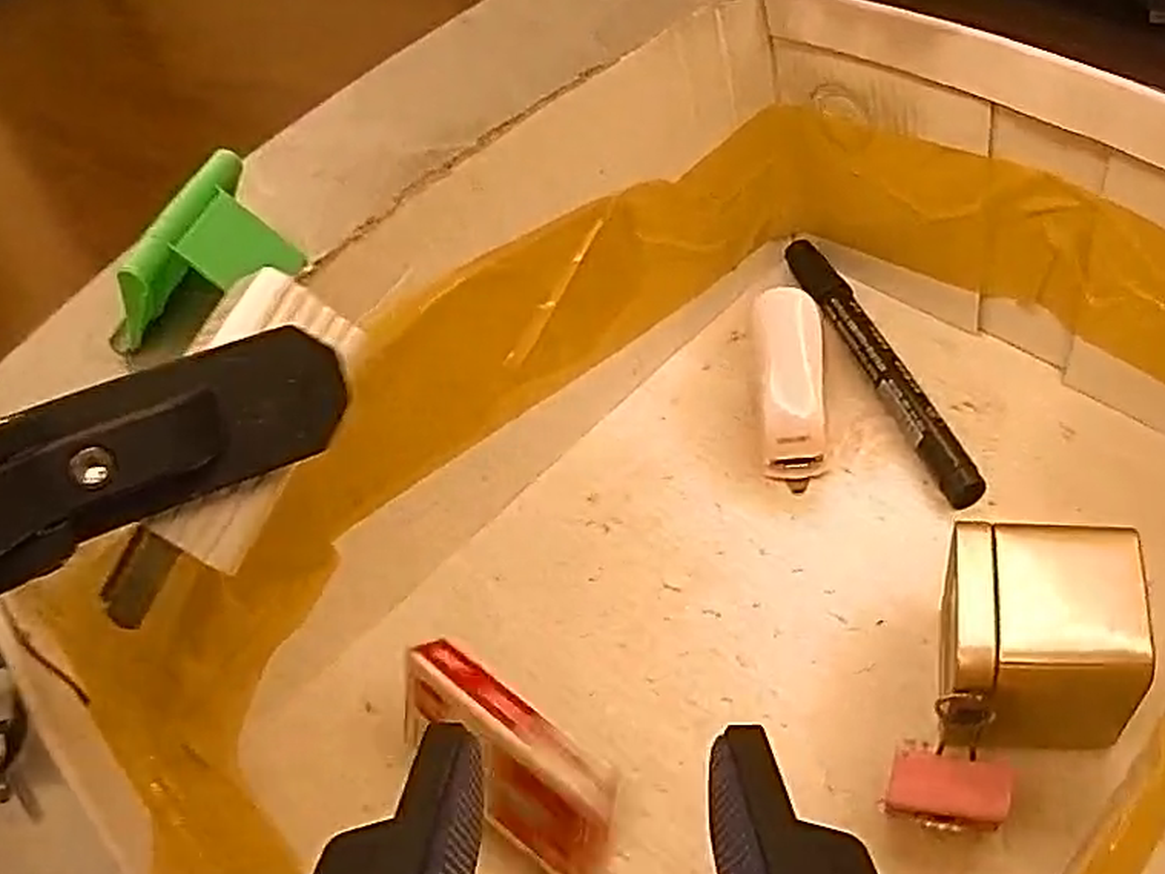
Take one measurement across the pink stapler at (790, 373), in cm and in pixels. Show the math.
Physical size ≈ 6.6 cm
Opposite edges: (781, 286), (802, 488)
Apparent size = √((802 - 781)² + (488 - 286)²) = 203 px
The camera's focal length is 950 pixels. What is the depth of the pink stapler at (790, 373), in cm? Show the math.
Depth = focal length · physical size / apparent size = 950 · 6.6 / 203 = 30.9 cm
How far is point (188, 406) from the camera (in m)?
0.110
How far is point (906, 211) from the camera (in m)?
0.310
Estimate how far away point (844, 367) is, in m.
0.329
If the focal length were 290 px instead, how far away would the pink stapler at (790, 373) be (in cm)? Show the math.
Depth = focal length · physical size / apparent size = 290 · 6.6 / 203 = 9.4 cm
